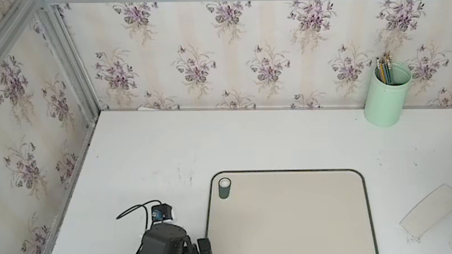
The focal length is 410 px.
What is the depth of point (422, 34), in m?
1.096
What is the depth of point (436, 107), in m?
1.280
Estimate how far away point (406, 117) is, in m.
1.227
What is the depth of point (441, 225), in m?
0.985
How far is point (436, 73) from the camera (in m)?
1.190
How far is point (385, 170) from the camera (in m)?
1.093
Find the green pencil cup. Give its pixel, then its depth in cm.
(384, 105), 114.4 cm
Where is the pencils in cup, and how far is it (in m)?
(383, 70), 1.110 m
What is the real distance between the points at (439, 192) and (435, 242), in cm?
14.6
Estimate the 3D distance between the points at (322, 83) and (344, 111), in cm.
11.2
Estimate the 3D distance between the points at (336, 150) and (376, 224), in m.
0.333
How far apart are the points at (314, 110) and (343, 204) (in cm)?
35.7
